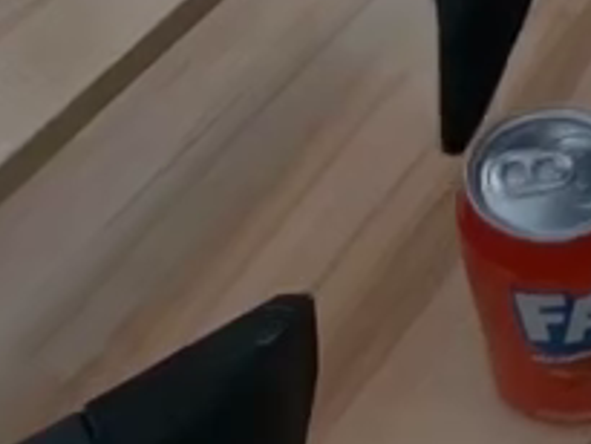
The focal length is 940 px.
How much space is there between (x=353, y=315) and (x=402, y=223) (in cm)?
5.3

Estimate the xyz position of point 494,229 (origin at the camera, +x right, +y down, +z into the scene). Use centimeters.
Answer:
(6.0, 0.2, 27.6)

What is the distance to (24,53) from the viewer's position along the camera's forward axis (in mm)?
339

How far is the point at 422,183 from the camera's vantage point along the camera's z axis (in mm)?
450

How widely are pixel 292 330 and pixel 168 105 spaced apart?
44.9 centimetres

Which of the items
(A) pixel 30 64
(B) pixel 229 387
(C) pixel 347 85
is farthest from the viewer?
(C) pixel 347 85

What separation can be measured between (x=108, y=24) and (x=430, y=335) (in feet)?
0.58

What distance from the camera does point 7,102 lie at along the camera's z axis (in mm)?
324

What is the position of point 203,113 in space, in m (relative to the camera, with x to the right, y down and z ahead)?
(-0.047, -0.059, 0.523)

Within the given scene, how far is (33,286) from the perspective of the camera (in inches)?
18.74

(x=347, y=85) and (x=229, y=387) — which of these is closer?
(x=229, y=387)

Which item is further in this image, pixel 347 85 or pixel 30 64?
pixel 347 85

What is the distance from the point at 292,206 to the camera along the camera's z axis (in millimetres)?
463

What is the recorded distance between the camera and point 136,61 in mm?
331

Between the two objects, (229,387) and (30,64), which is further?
(30,64)

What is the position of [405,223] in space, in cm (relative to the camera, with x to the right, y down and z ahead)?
(5.2, 0.0, 43.8)

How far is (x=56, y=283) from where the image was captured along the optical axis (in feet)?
1.55

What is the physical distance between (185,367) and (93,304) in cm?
38.0

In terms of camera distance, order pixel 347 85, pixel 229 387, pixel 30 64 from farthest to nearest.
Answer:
pixel 347 85 → pixel 30 64 → pixel 229 387

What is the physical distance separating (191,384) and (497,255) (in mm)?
208

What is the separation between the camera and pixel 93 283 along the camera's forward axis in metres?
0.47

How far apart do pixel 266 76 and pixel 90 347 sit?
17.6 centimetres

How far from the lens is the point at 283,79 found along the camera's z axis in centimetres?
52.3
